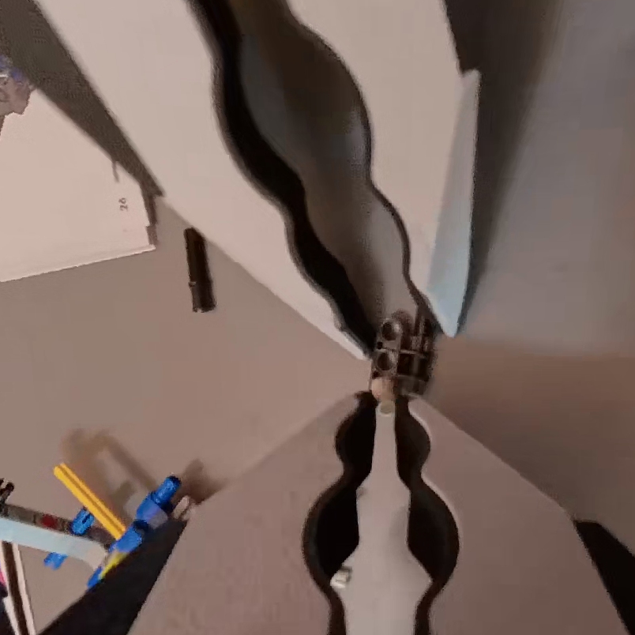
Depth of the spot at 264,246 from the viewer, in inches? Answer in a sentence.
The z-distance from the camera to the spot at 264,246 is 6.0 in.
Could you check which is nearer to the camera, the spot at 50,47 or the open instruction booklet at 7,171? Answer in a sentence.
Of the spot at 50,47 and the open instruction booklet at 7,171, the camera is closer to the spot at 50,47.
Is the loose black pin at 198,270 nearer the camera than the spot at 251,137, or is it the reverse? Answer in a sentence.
Comparing the loose black pin at 198,270 with the spot at 251,137, the nearer to the camera is the spot at 251,137.
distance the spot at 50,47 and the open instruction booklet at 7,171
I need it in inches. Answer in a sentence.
Going straight from the spot at 50,47 to the open instruction booklet at 7,171 covers 3.8 in.
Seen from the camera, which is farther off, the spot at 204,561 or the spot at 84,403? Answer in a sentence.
Checking the spot at 204,561 against the spot at 84,403, the farther from the camera turns out to be the spot at 84,403.
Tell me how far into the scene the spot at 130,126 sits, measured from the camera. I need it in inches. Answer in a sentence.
Seen from the camera, the spot at 130,126 lies at a depth of 5.7 in.
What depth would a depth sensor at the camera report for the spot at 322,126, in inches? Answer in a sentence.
Measured from the camera, the spot at 322,126 is 7.6 in away.
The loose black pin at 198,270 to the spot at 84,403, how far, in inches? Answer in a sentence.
The loose black pin at 198,270 and the spot at 84,403 are 2.4 in apart.
